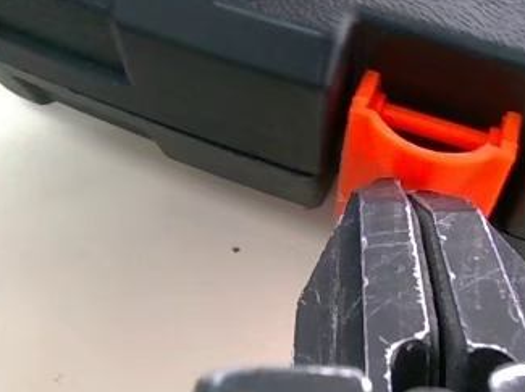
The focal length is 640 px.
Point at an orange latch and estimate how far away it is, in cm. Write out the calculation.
Pixel: (427, 149)
Edges: (343, 139), (504, 186)
Apparent size = √((504 - 343)² + (186 - 139)²) = 168 px
Actual size ≈ 2.6 cm
Distance from the camera = focal length × actual size / apparent size = 640 × 2.6 / 168 = 9.9 cm
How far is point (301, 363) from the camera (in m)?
0.07
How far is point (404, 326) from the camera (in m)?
0.06
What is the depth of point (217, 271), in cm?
14.4
